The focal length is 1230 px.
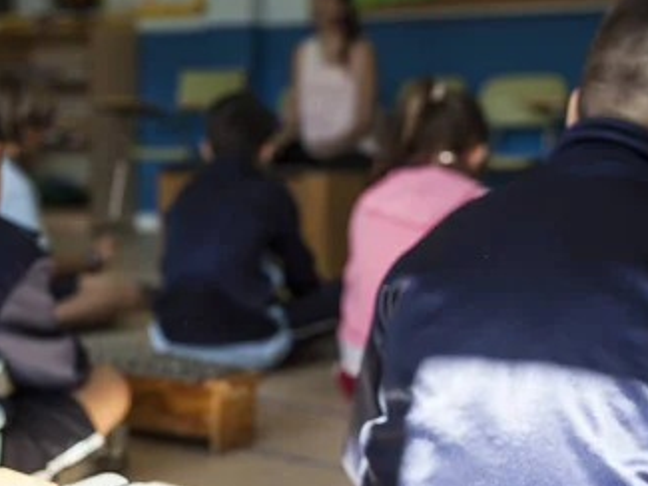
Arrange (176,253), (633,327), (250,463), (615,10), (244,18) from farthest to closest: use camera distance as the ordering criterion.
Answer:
(244,18) > (176,253) > (250,463) > (615,10) > (633,327)

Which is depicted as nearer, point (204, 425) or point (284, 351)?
point (204, 425)

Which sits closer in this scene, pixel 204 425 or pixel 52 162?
pixel 204 425

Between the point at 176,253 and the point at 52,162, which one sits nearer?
the point at 176,253

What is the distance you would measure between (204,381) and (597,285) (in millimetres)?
1891

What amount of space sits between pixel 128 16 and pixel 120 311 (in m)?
5.43

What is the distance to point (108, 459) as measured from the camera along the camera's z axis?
9.75ft

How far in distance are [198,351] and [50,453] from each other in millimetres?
1598

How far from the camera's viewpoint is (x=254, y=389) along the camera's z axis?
11.2ft

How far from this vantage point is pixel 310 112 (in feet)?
23.2

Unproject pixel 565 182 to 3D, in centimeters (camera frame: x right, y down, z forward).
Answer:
(33, -8, 170)

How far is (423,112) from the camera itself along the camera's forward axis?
3638mm

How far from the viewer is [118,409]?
9.13ft

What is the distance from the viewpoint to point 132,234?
9.32m

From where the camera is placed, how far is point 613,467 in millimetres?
1517

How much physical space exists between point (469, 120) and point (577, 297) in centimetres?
209

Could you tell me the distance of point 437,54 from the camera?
8431 millimetres

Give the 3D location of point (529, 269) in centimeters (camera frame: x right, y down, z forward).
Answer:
(27, 4, 161)

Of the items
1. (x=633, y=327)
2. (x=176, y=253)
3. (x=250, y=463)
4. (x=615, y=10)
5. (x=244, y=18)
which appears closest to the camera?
(x=633, y=327)

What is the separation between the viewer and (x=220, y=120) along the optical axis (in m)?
4.11

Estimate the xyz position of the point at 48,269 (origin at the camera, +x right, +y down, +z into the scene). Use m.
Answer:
(-0.54, 0.05, 2.41)

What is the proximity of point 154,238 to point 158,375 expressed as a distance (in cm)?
567

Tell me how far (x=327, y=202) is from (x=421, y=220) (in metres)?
2.65
